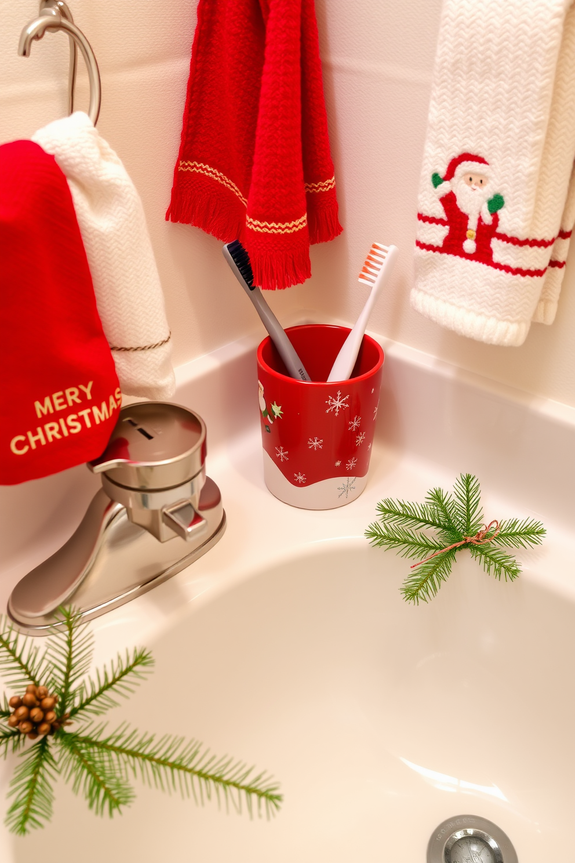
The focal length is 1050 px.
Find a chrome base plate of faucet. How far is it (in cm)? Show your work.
Location: (108, 564)
Edge pixels: (8, 612), (221, 510)
Apparent span = sqrt((221 - 8)^2 + (612 - 510)^2) = 236 px
Actual span ≈ 13.3 cm
Depth = focal length * actual span / apparent span = 1050 * 13.3 / 236 = 59.2 cm
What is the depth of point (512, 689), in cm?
65.3
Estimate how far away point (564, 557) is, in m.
0.639
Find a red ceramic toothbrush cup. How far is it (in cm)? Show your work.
Location: (318, 419)
Edge pixels: (315, 508), (321, 323)
Apparent span = sqrt((321 - 315)^2 + (508 - 323)^2) = 185 px
Actual span ≈ 11.4 cm
Depth = focal length * actual span / apparent span = 1050 * 11.4 / 185 = 64.7 cm
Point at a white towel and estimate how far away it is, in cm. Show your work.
Location: (115, 254)
Edge pixels: (73, 114), (159, 396)
Apparent span = sqrt((159 - 73)^2 + (396 - 114)^2) = 295 px
Actual span ≈ 15.0 cm
Depth = focal length * actual span / apparent span = 1050 * 15.0 / 295 = 53.4 cm
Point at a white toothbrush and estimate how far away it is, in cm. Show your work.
Location: (376, 282)
Edge pixels: (338, 379), (386, 246)
Apparent span = sqrt((386 - 338)^2 + (379 - 246)^2) = 141 px
Actual span ≈ 8.6 cm
Depth = focal length * actual span / apparent span = 1050 * 8.6 / 141 = 64.0 cm
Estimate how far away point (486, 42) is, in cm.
52.6
